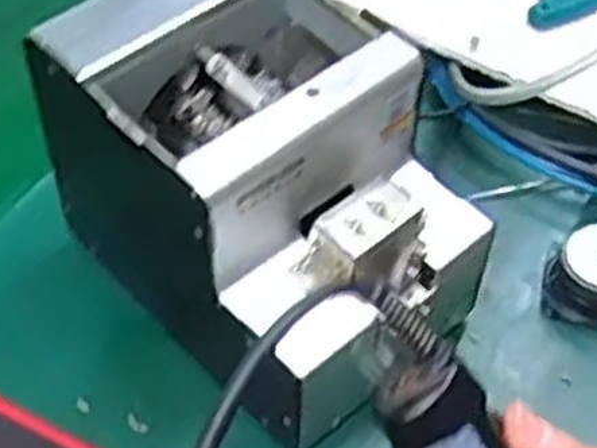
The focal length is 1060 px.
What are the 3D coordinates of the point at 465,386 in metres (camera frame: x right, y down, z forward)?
(0.059, 0.057, 0.370)

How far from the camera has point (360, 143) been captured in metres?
0.487

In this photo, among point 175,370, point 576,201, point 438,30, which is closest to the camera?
point 175,370

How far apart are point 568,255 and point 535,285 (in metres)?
0.027

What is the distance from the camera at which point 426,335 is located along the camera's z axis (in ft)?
1.187

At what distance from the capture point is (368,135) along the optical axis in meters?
0.485

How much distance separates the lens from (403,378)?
375 mm

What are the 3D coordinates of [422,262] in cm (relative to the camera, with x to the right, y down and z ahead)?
(5.6, 1.7, 47.3)

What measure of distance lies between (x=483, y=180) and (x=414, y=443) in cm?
28.1

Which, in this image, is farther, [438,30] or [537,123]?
[438,30]

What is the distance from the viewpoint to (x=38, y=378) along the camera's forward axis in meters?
0.530

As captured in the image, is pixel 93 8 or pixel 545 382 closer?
pixel 93 8

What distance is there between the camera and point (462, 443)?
36.4 cm

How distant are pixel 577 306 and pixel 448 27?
0.936ft

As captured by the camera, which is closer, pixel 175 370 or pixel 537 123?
pixel 175 370

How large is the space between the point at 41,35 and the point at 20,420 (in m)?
0.182

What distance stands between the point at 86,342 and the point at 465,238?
0.201 m

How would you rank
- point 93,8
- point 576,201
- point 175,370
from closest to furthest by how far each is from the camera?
1. point 93,8
2. point 175,370
3. point 576,201

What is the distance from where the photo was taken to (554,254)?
0.579 metres

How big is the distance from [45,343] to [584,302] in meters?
0.278

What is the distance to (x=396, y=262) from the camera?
0.477m

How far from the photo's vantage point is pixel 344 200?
1.566ft

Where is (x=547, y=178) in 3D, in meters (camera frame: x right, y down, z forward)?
(0.144, -0.026, 0.607)
